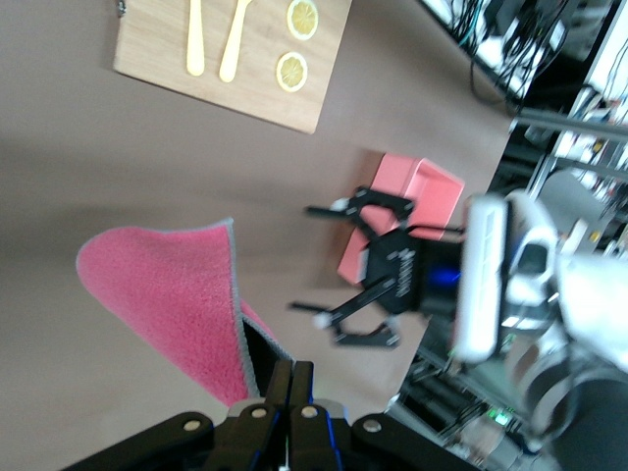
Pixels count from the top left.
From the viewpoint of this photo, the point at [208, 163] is fifty-nine centimetres away.
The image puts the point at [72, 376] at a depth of fifty-seven centimetres.
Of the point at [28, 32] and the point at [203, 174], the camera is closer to the point at [28, 32].
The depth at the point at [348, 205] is thirty-eight centimetres.
